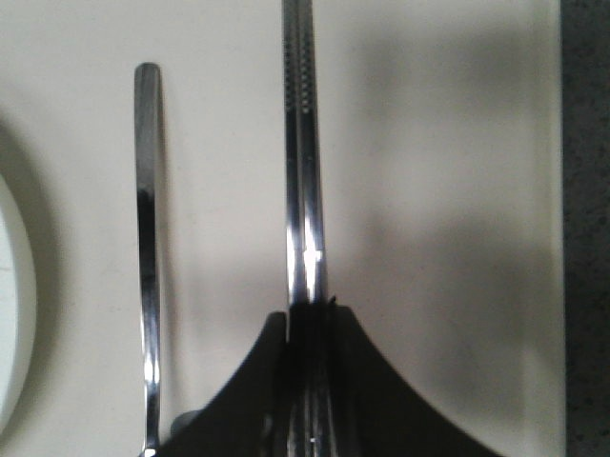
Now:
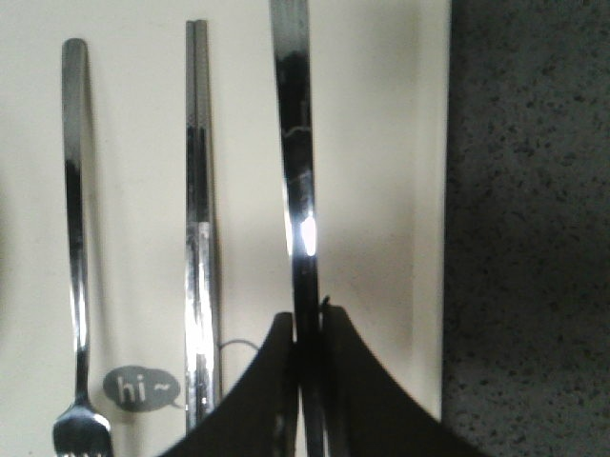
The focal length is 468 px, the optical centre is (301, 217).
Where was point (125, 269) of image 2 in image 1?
[198, 304]
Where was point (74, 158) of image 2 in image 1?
[148, 186]
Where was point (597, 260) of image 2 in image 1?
out of view
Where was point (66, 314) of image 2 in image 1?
[134, 352]
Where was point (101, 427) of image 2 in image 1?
out of view
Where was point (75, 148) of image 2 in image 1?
[148, 175]
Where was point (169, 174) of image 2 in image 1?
[245, 202]
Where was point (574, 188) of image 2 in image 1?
out of view
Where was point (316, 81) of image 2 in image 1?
[406, 100]
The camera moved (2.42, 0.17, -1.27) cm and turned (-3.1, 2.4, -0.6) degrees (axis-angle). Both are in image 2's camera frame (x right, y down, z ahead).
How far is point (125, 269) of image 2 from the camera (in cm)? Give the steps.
In image 1: (198, 304)
Lens distortion: small
Corrected for the turn = (198, 304) rotated by (3.1, -2.4, 0.6) degrees = (177, 278)
Disparity in x = 177 − 125 = 52 px
Pixels from centre = 177 − 301 = -124 px
Depth = (focal length × move right − pixels from centre × move ahead) / disparity = (468 × 2.42 − (-124) × (-1.27)) / 52 = (1132.56 − 157.48) / 52 = 975.08 / 52 = 18.8 cm
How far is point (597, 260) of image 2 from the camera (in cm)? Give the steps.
In image 1: out of view, so can't triangulate
Depth by eye ≈ 16.2 cm
